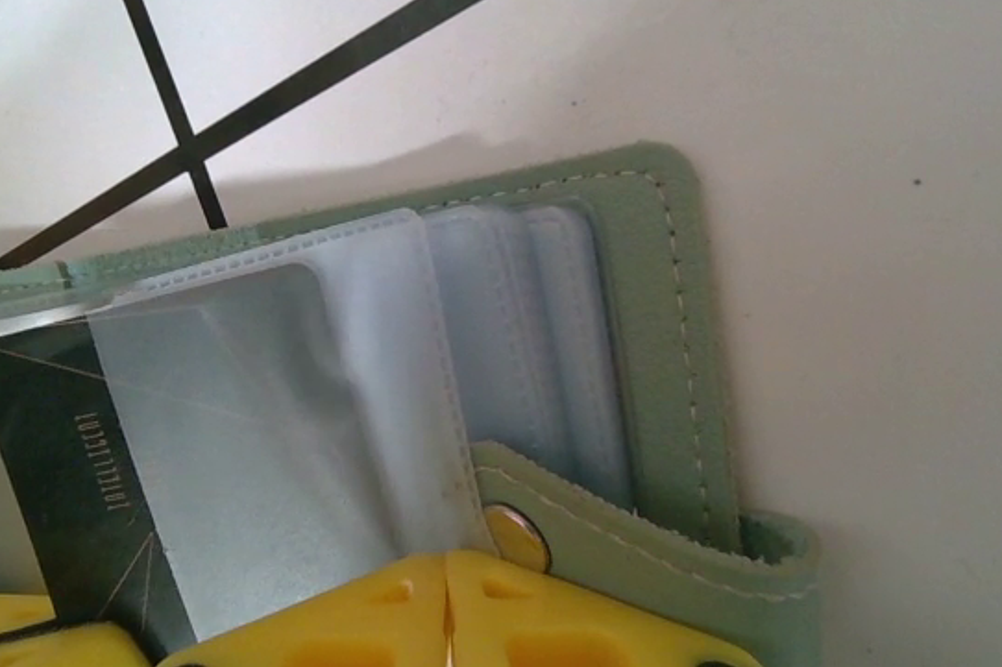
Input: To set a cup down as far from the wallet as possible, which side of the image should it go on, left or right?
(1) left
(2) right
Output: 1
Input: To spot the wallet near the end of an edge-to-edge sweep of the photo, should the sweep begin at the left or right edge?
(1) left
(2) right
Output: 1
